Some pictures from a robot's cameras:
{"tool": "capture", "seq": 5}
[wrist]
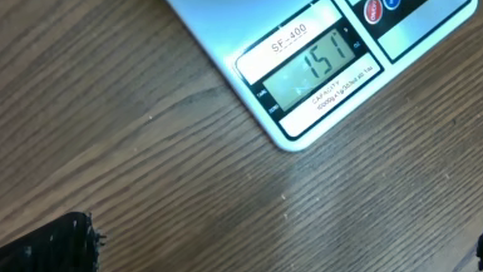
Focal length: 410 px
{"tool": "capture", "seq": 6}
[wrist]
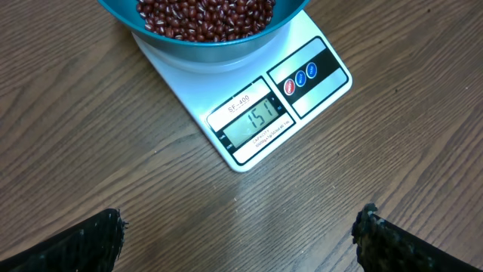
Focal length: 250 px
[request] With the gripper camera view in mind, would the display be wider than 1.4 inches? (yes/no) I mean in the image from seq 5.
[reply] no
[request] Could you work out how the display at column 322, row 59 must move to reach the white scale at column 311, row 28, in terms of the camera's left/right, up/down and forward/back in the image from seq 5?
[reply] left by 0.2 inches / up by 0.7 inches / forward by 0.0 inches
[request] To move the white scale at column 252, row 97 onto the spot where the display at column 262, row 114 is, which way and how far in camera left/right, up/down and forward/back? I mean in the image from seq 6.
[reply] right by 0.4 inches / down by 0.6 inches / forward by 0.0 inches
